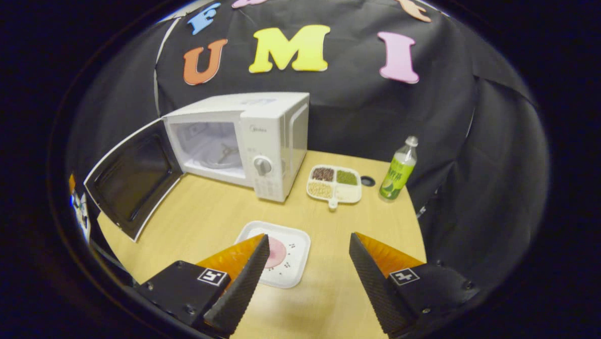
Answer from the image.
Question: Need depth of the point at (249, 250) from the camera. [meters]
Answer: 0.110 meters.

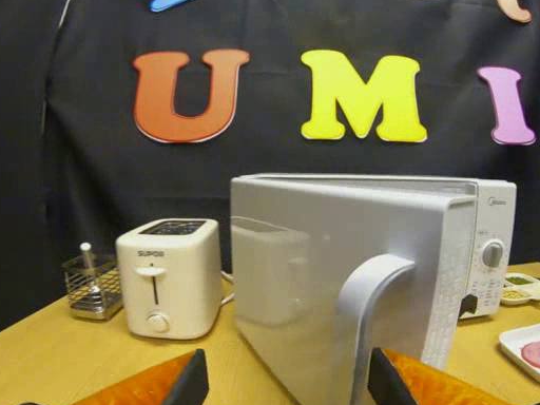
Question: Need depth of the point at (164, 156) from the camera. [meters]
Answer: 0.816 meters.

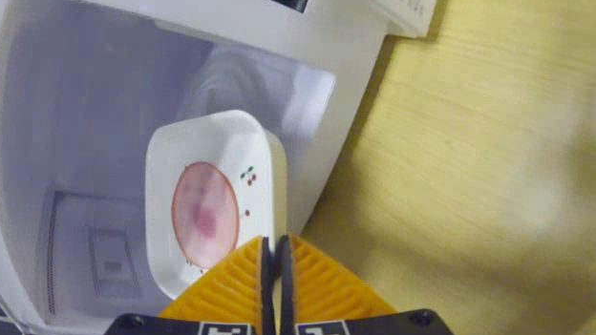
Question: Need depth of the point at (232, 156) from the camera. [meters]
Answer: 0.172 meters.

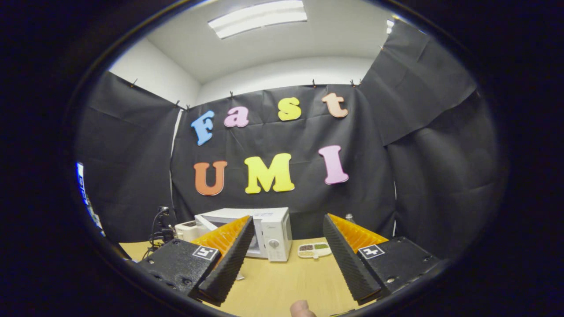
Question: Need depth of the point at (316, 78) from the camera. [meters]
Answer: 1.397 meters.

